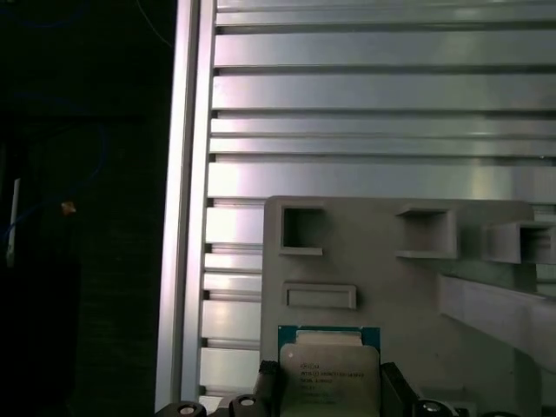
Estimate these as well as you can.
Operator: The chip seen at (330, 369) is how far from the camera?
Robot: 12.6cm
Operator: Which is more close to camera, point (59, 179) or point (420, 126)?
Robot: Point (420, 126)
Operator: How much distance lies between the chip seen at (330, 369) and point (66, 238), point to point?
Robot: 124.7cm
Operator: Distance from point (59, 179) to point (420, 126)?
Robot: 122.5cm
Operator: Could you estimate how far point (325, 141) is from the camera?
Robot: 29.4cm
Operator: Point (499, 20) and point (66, 238): which of them is farther from the lens?
Robot: Point (66, 238)
Operator: How distant is point (357, 313) from point (499, 20)?
Robot: 27.3cm
Operator: what depth is point (357, 313) at
Robot: 27.3cm
